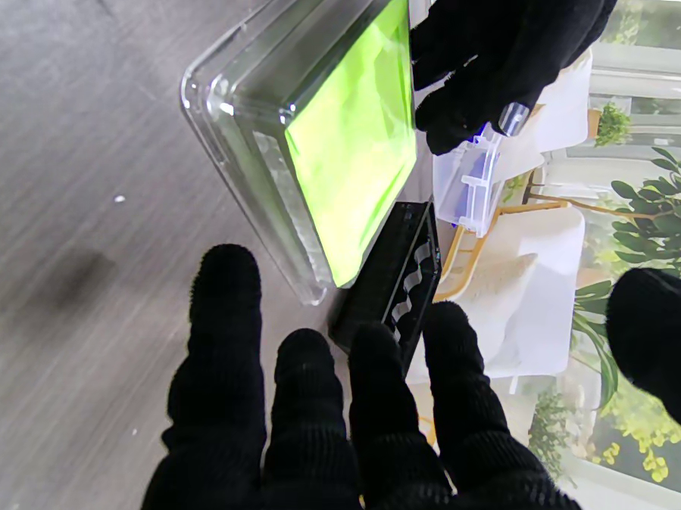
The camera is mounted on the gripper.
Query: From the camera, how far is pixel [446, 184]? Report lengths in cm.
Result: Approximately 45.2 centimetres
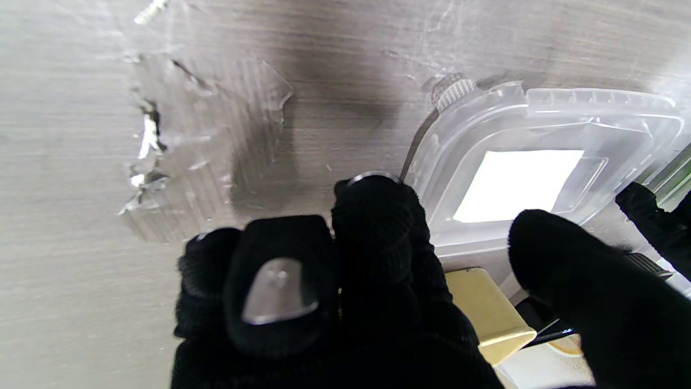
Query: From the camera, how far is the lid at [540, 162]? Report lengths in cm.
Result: Approximately 17.2 centimetres
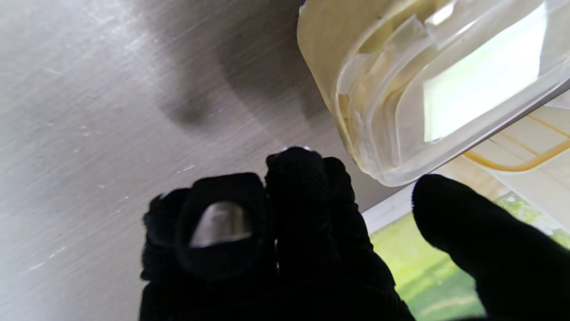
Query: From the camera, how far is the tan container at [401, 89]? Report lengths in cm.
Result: Approximately 10.5 centimetres
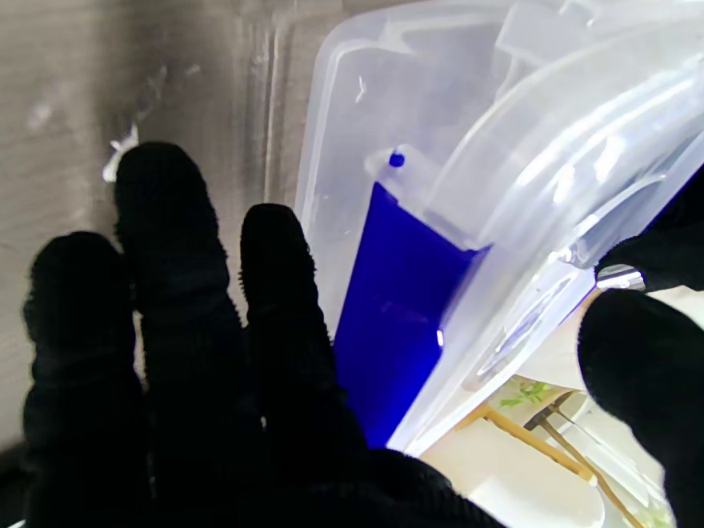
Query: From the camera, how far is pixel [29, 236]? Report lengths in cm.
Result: Approximately 11.0 centimetres
